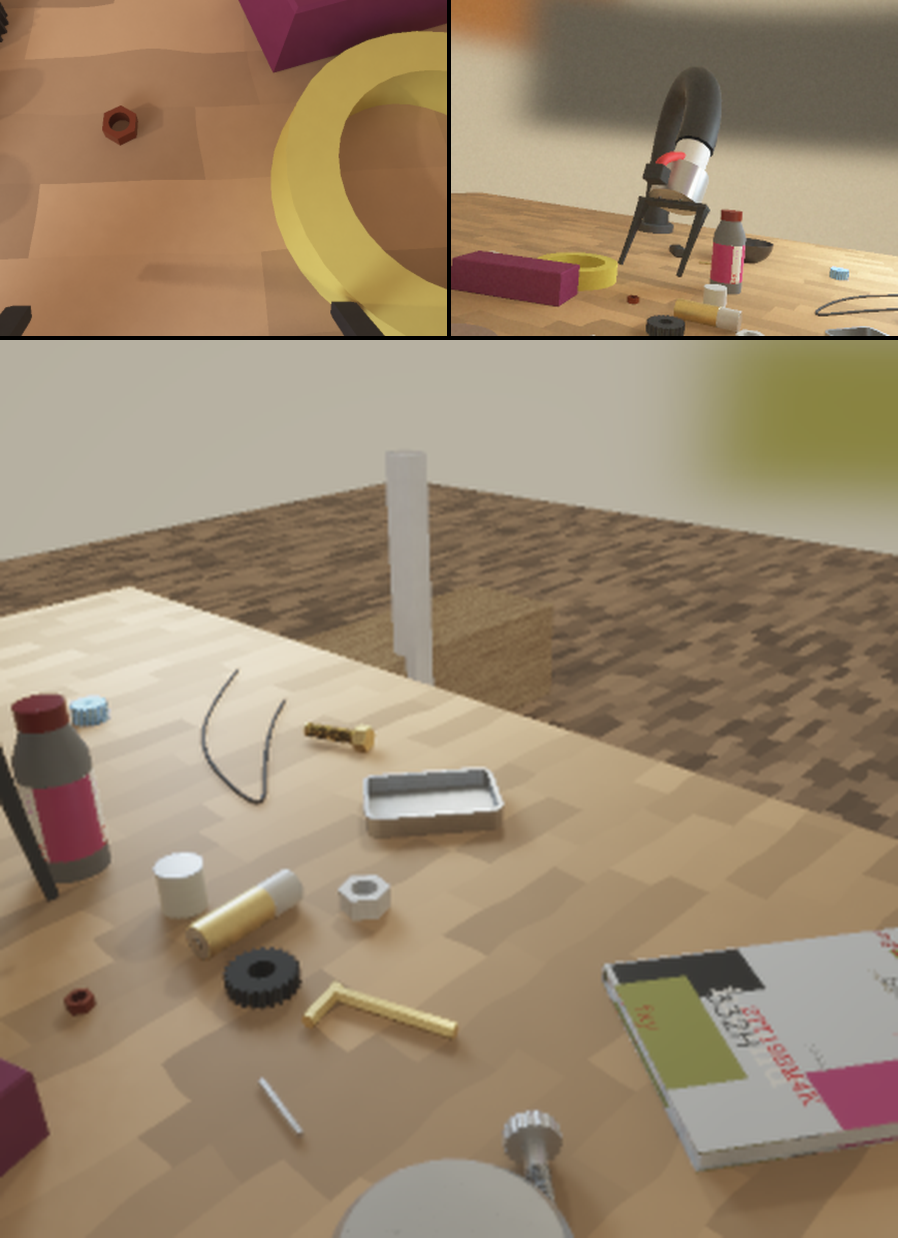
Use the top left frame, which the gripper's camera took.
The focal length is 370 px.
the nut seen at (116,117) lateral displacement from the gripper axis - 0.026 meters to the left
remaining gripper advance to the nut seen at (116,117) - 0.055 meters
the roll of tape seen at (329,217) alignment move from the tool axis - 0.045 meters to the right, 0.023 meters up
remaining stroke from the jaw tips to the roll of tape seen at (329,217) - 0.012 meters
wrist cam up-down from the gripper's centerline to the nut seen at (116,117) - 0.050 meters up
